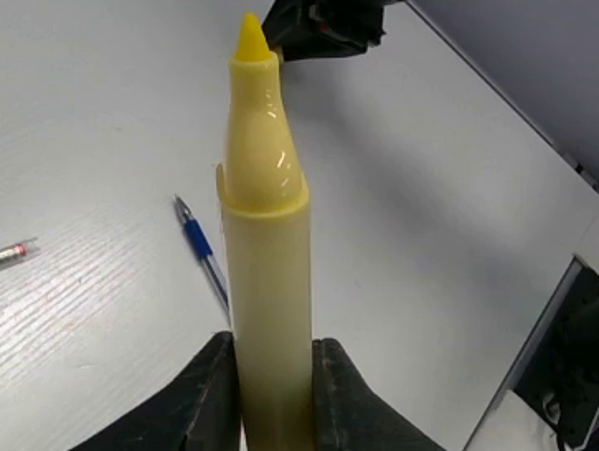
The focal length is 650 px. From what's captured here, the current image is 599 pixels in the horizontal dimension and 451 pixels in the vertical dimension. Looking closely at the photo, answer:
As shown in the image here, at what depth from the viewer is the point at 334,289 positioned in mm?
494

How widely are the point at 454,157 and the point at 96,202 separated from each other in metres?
0.367

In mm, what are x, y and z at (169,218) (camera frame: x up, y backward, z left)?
(4, -462, 93)

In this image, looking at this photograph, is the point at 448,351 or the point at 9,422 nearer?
the point at 9,422

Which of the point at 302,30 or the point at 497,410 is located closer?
the point at 497,410

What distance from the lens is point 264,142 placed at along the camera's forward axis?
0.330 feet

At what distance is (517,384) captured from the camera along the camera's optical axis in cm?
52.7

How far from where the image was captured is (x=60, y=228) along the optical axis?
0.420m

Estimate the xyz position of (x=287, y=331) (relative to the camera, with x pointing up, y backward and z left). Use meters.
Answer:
(-0.019, -0.115, 0.002)

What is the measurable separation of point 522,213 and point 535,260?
2.16 inches

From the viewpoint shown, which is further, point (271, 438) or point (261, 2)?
point (261, 2)

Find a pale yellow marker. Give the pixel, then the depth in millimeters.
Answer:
(268, 204), 103 millimeters

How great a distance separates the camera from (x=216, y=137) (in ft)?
1.723

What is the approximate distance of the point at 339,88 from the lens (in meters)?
0.631

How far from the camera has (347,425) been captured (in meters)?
0.089

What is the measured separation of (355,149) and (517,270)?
0.191 metres

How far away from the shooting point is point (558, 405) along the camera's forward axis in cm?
53.1

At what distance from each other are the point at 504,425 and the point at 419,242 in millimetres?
169
